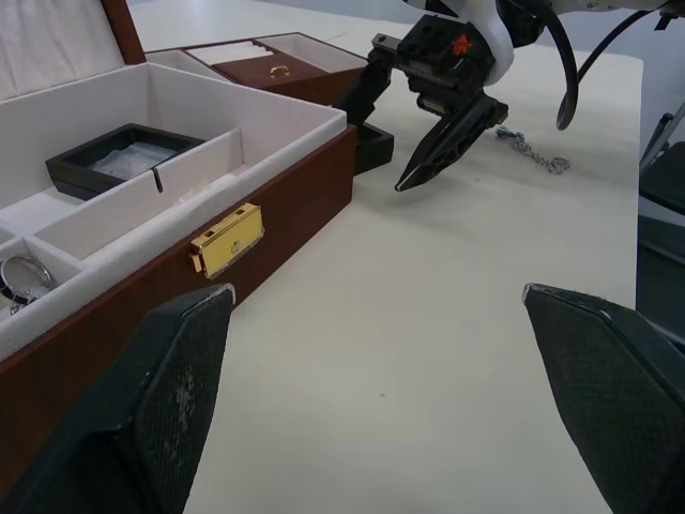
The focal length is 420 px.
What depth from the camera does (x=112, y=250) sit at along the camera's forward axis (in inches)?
8.63

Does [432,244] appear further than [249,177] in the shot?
Yes

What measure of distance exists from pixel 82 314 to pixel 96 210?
0.327 ft

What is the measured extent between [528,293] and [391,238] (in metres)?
0.147

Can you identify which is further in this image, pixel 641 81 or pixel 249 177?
pixel 641 81

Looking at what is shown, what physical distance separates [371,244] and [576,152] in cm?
22.1

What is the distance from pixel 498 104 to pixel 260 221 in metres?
0.162

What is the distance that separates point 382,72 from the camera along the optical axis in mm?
291

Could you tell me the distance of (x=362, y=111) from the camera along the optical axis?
0.302m

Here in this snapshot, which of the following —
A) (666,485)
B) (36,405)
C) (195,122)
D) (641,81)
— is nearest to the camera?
(666,485)

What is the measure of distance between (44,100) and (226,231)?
17.0 centimetres

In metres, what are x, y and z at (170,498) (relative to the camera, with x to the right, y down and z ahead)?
(-0.026, 0.037, 0.064)

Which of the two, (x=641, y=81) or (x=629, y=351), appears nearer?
(x=629, y=351)

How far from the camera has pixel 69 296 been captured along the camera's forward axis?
124 mm

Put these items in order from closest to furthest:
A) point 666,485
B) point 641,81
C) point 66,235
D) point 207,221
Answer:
point 666,485
point 207,221
point 66,235
point 641,81

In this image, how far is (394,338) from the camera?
0.616 feet

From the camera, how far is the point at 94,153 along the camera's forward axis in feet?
0.876

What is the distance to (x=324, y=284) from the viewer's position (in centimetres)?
21.4

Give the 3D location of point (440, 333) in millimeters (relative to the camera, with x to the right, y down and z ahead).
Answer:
(45, 34, 191)

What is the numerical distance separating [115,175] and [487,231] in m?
0.227

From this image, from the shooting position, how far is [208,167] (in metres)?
0.264

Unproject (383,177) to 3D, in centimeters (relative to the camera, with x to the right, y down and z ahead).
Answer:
(3.0, -5.7, 29.8)

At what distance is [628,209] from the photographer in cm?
28.2
